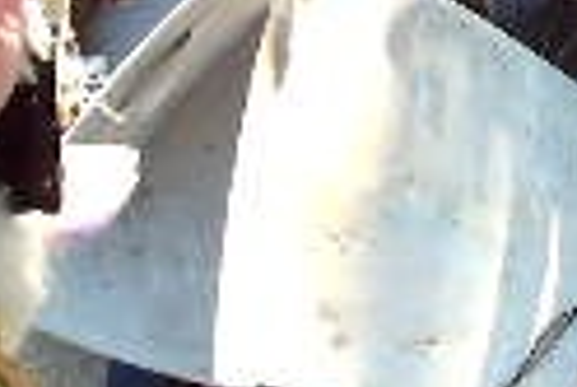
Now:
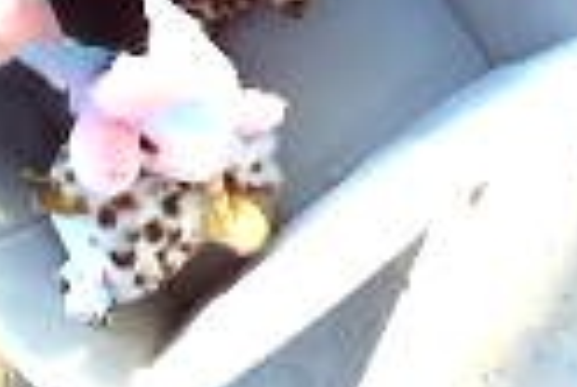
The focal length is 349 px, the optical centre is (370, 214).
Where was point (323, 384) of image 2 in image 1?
[193, 263]
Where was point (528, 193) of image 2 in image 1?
[325, 76]
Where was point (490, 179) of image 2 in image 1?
[288, 72]
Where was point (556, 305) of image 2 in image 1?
[387, 165]
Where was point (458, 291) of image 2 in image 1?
[282, 162]
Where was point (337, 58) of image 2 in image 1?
[154, 18]
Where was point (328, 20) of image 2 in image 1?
out of view
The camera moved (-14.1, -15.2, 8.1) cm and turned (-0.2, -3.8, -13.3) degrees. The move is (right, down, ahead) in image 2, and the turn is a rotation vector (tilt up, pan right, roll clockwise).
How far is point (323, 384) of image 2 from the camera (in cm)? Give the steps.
In image 1: (193, 263)
Lens distortion: too large to triangulate
Depth ≈ 30.9 cm
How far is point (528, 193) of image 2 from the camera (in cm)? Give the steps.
In image 1: (325, 76)
Lens distortion: too large to triangulate
Depth ≈ 32.2 cm
